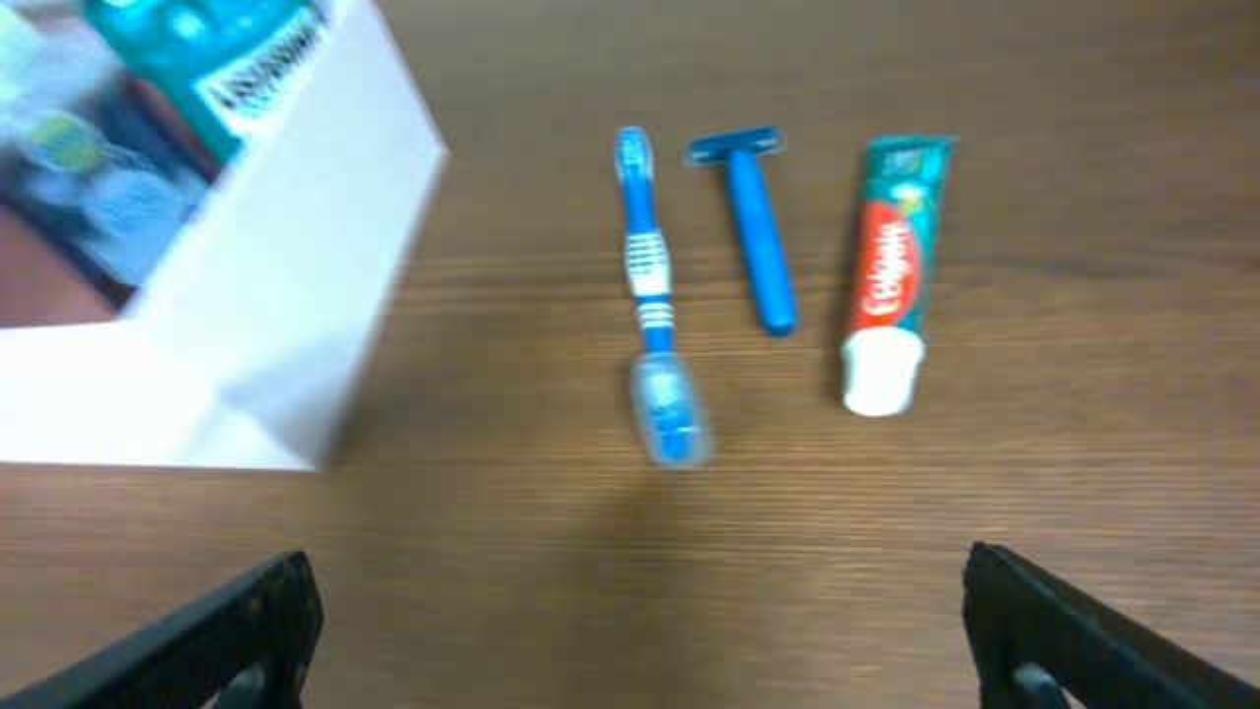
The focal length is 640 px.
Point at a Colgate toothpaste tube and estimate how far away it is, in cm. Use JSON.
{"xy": [908, 164], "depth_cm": 26.4}
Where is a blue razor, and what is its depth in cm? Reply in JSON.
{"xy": [733, 148], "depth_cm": 29.6}
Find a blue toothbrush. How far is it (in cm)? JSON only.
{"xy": [672, 424], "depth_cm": 20.7}
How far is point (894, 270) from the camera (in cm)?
22.3
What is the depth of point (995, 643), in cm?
8.6
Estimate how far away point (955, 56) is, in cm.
31.9
